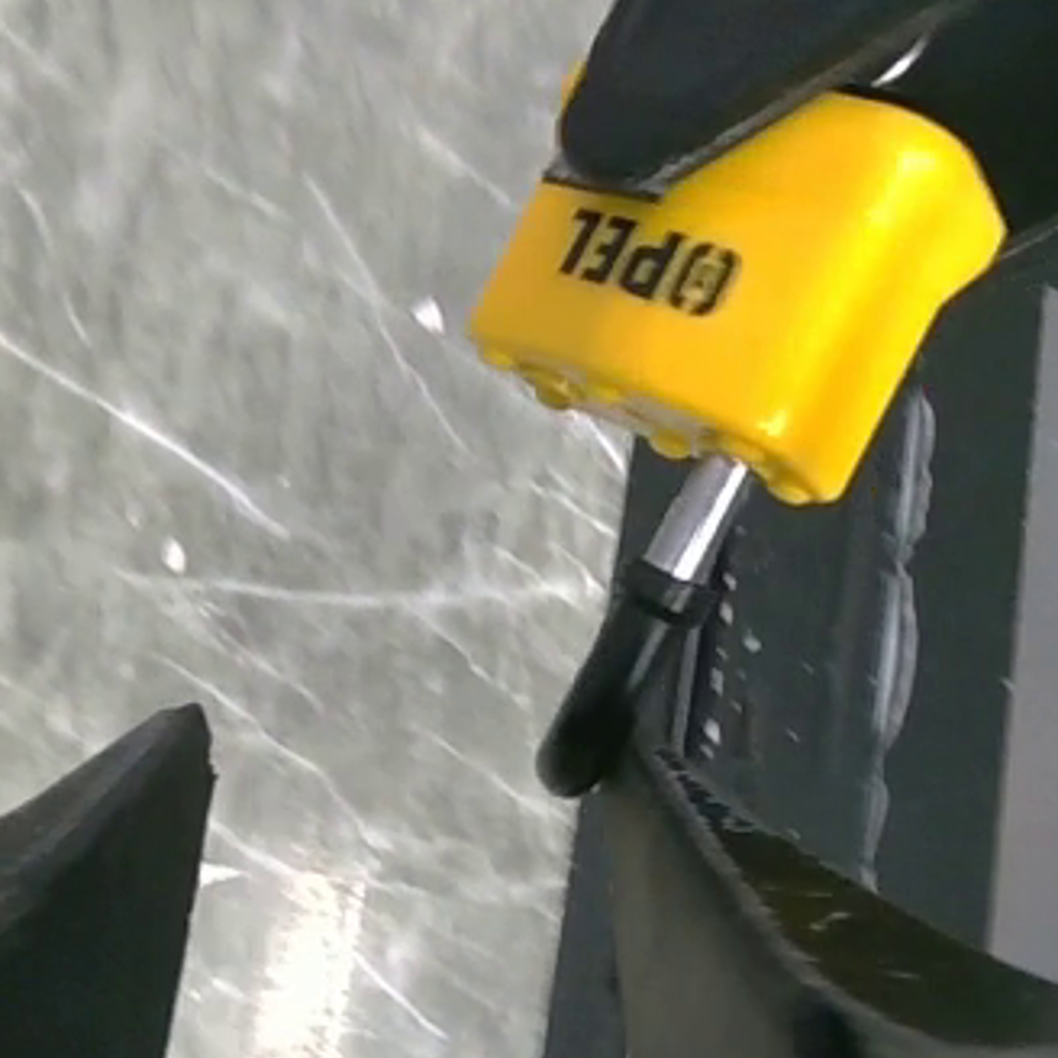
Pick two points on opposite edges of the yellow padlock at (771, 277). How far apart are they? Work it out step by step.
Physical span ~ 3.7 cm
Opposite edges: (597, 190), (917, 350)
Span in the image = sqrt((917 - 597)**2 + (350 - 190)**2) = 358 px
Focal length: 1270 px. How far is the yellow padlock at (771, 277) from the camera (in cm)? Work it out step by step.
Distance = focal length * physical span / span in the image = 1270 * 3.7 / 358 = 13.1 cm
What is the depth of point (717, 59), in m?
0.117
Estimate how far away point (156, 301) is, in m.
0.358
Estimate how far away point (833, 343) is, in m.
0.118
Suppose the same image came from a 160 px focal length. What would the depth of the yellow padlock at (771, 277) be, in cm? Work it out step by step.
Distance = focal length * physical span / span in the image = 160 * 3.7 / 358 = 1.7 cm
